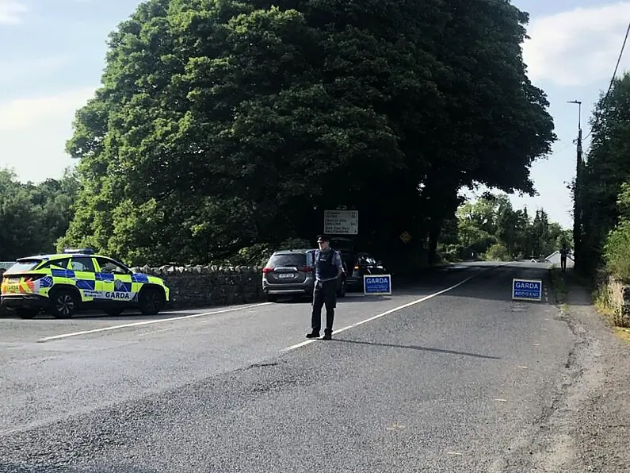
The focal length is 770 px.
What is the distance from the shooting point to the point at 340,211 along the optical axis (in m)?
36.0

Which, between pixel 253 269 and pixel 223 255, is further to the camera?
pixel 223 255

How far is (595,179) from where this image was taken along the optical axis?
38312 millimetres

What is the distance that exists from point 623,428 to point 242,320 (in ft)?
36.1

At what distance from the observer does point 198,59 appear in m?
32.0

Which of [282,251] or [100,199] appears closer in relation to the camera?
[282,251]

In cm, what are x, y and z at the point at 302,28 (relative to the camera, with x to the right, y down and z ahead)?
(-52, -849, 3173)

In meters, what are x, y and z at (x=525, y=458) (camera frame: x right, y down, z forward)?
(1.72, 1.82, 6.36)

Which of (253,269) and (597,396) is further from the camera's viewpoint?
(253,269)

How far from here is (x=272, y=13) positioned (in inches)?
1244

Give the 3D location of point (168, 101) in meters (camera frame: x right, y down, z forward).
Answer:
(-6.32, -5.79, 33.38)

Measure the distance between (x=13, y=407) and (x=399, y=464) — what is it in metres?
4.01

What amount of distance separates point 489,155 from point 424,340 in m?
23.6

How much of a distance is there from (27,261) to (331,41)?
17.9 metres

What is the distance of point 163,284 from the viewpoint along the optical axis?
21.4 meters

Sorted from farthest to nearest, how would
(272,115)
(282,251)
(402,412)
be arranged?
(272,115) → (282,251) → (402,412)

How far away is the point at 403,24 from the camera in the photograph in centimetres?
3384

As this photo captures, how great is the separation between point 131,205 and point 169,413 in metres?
28.4

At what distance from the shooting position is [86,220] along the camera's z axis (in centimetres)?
3897

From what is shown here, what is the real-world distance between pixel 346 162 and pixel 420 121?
17.0 feet

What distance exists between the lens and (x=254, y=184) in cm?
3180

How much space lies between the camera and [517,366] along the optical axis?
36.3 ft

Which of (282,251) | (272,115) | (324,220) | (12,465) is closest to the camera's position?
(12,465)
